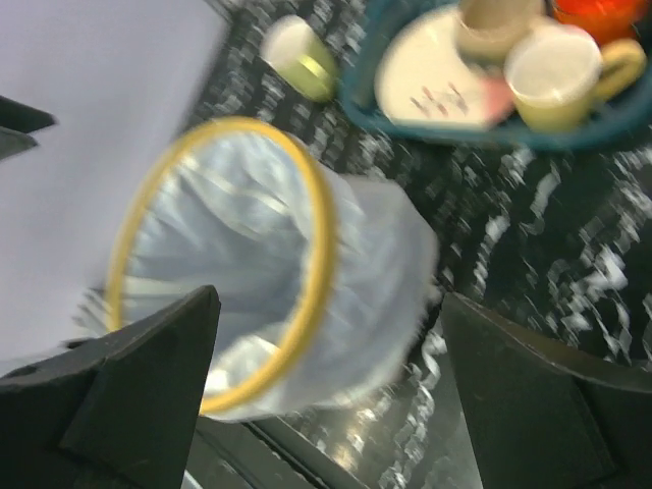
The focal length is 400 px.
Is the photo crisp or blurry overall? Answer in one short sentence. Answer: The photo is blurry overall.
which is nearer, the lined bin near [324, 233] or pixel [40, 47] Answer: lined bin near [324, 233]
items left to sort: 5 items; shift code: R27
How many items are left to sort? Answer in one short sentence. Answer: There are 5 items left to sort.
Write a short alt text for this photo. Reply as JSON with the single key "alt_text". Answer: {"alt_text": "Dark gripper fingers in front of a yellow-rimmed container lined with a translucent bag, with cups and a teal tray on a dark speckled counter."}
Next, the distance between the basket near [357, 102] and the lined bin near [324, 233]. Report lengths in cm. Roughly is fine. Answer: 35
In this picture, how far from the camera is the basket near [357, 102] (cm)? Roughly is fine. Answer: 56
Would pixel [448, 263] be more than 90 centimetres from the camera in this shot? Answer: no
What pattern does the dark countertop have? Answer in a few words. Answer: White marble-like veins and speckles
